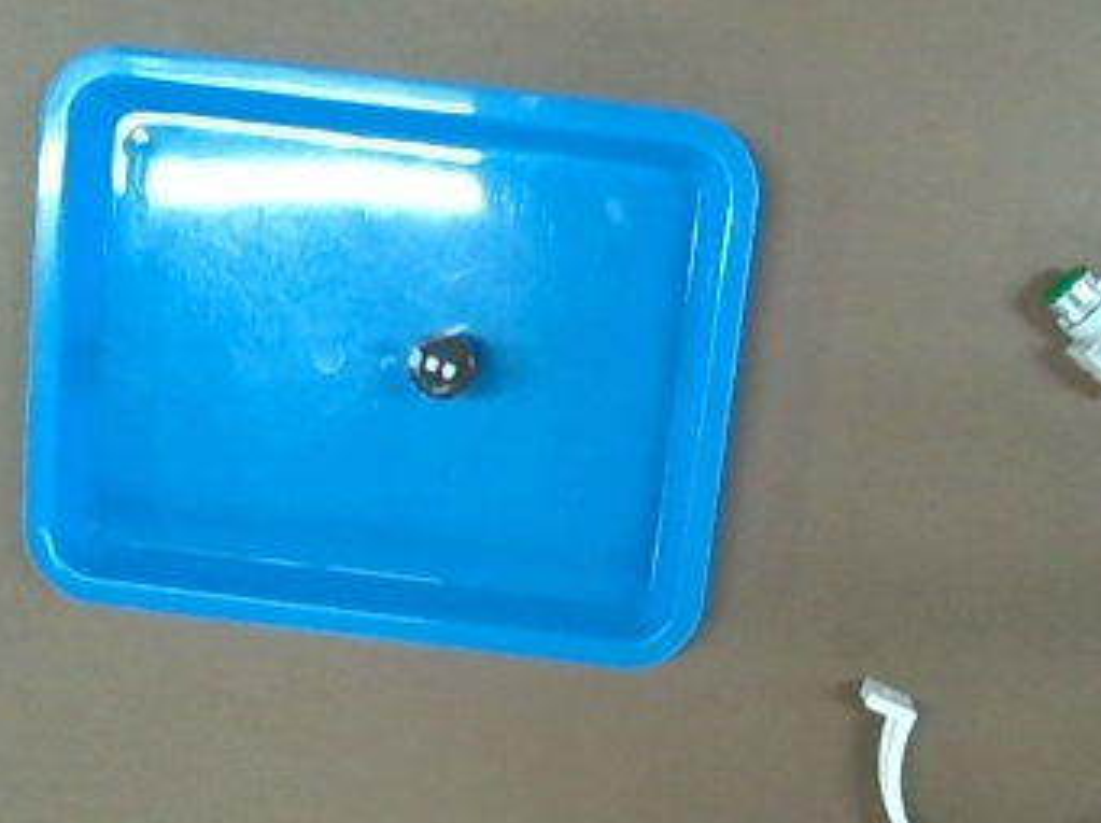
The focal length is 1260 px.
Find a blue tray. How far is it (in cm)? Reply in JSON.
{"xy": [69, 337], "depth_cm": 59.8}
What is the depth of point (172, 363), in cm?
61.7
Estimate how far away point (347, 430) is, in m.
0.621
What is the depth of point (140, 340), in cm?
61.5
